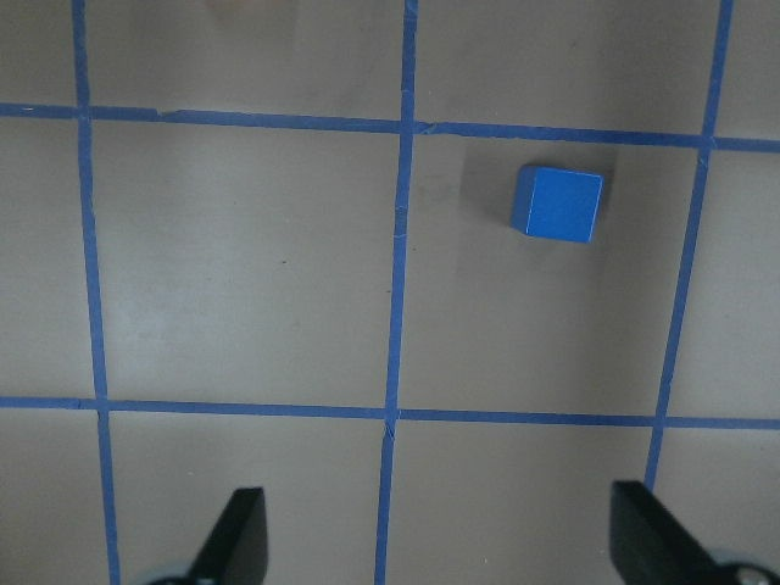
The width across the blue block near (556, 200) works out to 2.4 in.
